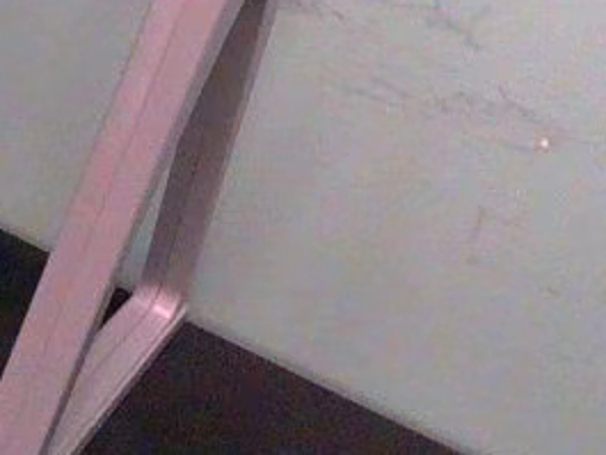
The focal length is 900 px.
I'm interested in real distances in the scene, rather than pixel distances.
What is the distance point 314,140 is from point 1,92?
0.524 ft

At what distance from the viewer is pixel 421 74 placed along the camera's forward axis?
15.48 inches

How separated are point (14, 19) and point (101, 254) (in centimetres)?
20.3

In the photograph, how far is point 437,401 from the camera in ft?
1.446

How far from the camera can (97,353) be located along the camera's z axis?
37.1cm

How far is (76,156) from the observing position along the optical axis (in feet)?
1.447

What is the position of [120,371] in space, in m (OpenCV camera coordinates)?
(-0.076, 0.060, 0.368)

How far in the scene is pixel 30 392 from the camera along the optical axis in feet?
0.919

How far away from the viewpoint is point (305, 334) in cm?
44.3

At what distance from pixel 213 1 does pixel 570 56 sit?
0.184 meters

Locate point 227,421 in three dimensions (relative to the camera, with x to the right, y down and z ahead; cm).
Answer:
(-3.3, 8.4, 39.0)

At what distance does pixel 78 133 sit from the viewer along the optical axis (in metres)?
0.437

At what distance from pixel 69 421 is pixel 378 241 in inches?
6.55

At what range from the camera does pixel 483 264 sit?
0.415 meters

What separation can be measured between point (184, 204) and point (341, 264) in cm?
8.5

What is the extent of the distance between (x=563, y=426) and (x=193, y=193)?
0.207 m

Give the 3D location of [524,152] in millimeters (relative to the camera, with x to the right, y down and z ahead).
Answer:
(95, -33, 396)

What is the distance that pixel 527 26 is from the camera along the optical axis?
378 mm
